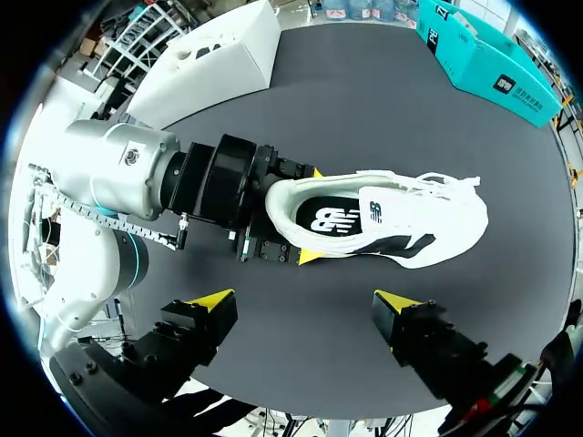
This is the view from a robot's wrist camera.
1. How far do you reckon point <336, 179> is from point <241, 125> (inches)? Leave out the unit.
9.8
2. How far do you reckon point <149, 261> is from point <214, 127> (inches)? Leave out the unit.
14.1
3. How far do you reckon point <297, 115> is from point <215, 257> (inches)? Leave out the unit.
11.4
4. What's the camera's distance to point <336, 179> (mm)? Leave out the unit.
194
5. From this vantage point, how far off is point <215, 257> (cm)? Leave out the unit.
30.7
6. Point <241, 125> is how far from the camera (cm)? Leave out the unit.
32.2
